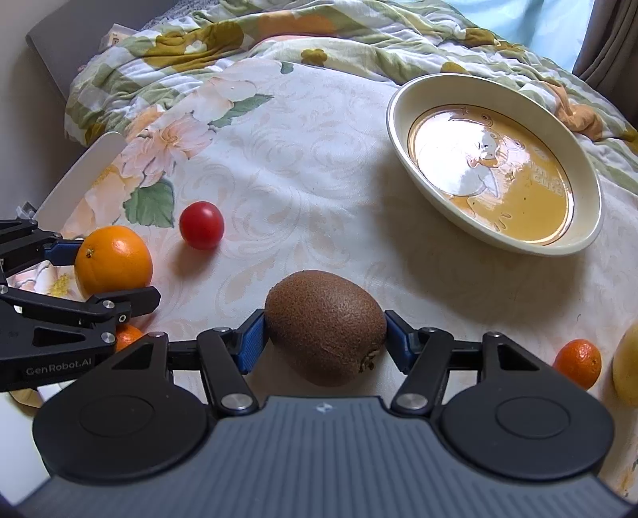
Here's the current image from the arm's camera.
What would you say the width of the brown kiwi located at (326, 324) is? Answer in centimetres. Around 4.4 cm across.
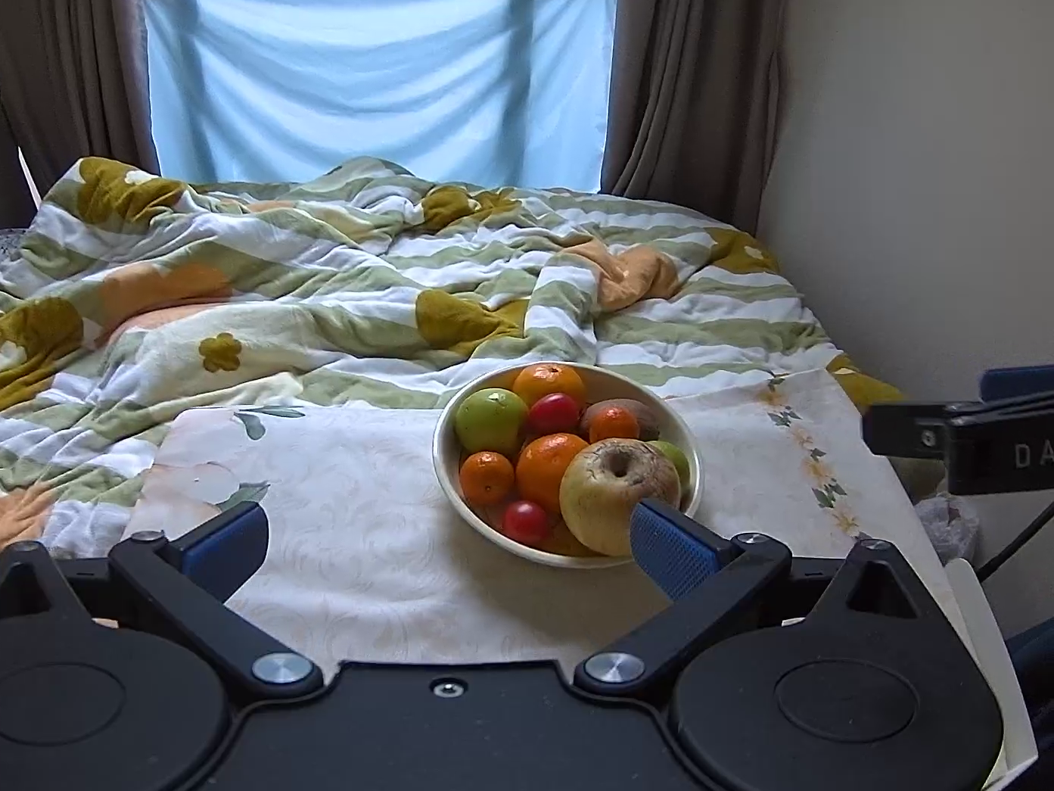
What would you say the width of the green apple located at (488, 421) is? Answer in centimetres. Around 4.8 cm across.
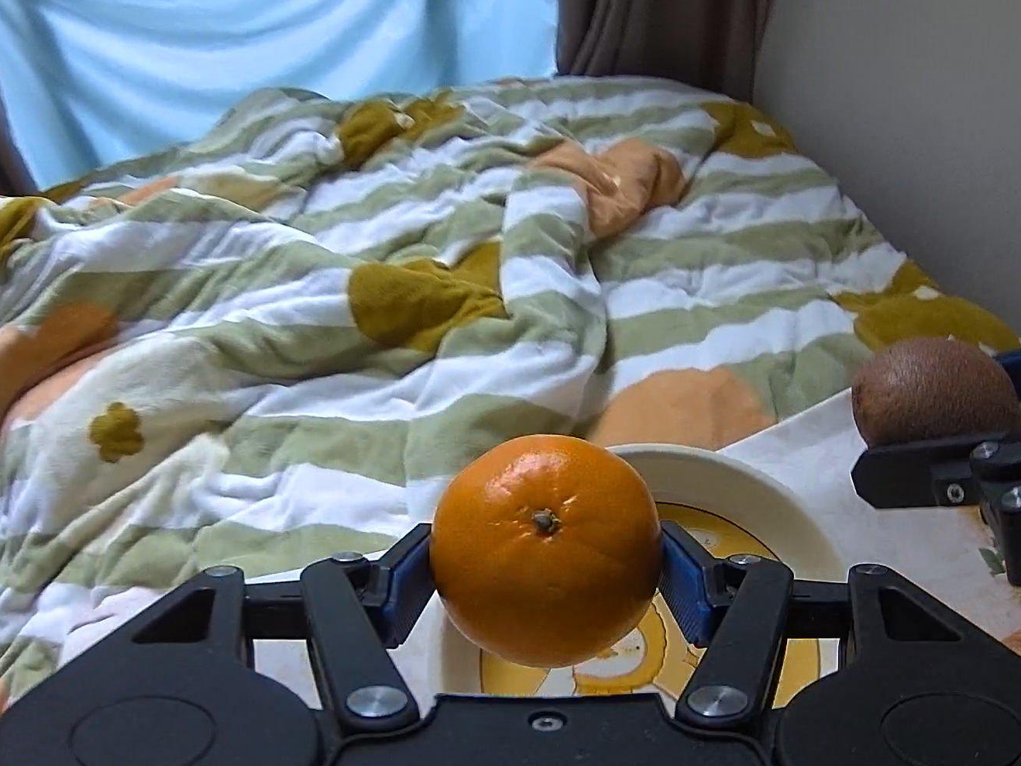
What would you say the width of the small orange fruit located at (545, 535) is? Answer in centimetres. Around 5.1 cm across.
